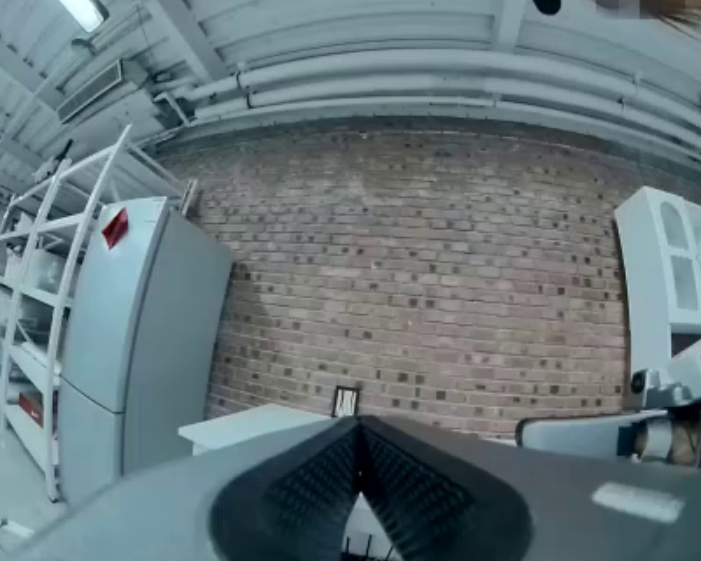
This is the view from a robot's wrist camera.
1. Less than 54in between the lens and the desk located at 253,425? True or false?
true
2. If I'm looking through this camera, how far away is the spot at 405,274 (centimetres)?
I'd say 127.3cm.
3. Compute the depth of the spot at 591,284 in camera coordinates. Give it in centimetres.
106.2cm from the camera.
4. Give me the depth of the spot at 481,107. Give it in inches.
55.4in or so.
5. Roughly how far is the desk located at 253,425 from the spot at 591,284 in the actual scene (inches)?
It comes to 65.8in.
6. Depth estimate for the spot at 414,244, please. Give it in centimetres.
Somewhere near 130.7cm.
